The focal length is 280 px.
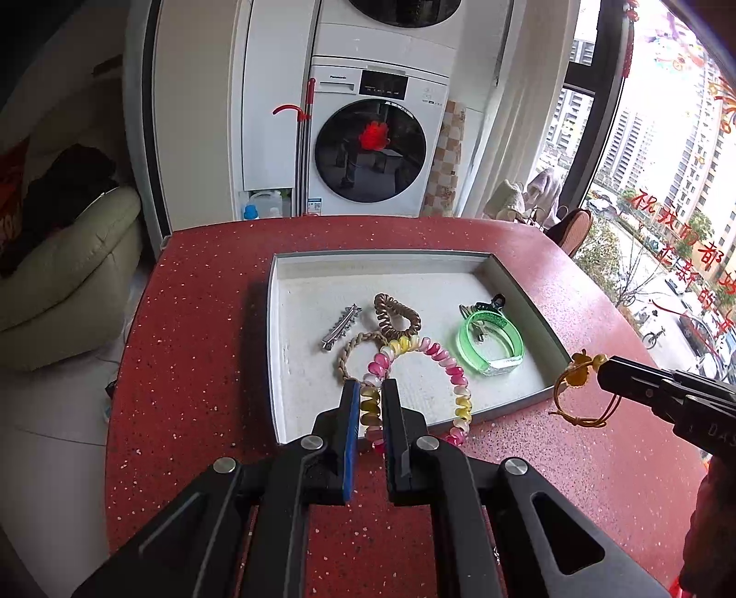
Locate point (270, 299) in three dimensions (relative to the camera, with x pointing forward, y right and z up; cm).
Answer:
(25.0, -9.3, 1.4)

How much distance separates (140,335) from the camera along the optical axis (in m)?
0.232

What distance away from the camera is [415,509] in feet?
0.554

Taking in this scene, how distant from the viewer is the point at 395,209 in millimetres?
1324

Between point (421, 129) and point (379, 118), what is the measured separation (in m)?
0.200

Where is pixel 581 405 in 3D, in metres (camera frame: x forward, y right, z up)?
(0.247, 0.241, -0.104)

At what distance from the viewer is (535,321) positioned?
0.296m

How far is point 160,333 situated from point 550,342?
428 mm

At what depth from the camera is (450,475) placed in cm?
6.5

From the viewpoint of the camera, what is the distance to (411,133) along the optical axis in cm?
104.9

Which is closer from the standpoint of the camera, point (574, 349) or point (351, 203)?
point (574, 349)

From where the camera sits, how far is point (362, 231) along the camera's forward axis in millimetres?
424

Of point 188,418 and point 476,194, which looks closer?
point 188,418

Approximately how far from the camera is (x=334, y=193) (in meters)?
1.186

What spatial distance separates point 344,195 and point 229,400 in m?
1.168

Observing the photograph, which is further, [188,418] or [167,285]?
[167,285]

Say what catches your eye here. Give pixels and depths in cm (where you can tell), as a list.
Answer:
- charm (577, 374): 14.2 cm
- grey tray (274, 322)

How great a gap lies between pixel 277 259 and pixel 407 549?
29.9 cm
